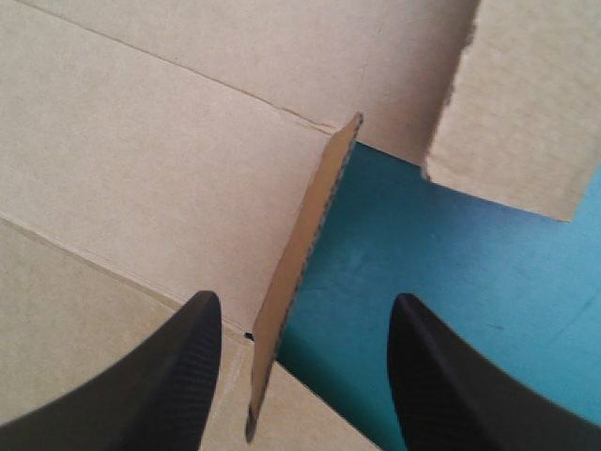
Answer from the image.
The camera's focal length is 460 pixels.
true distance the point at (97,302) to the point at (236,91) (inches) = 5
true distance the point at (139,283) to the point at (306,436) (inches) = 4
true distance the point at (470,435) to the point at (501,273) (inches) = 6
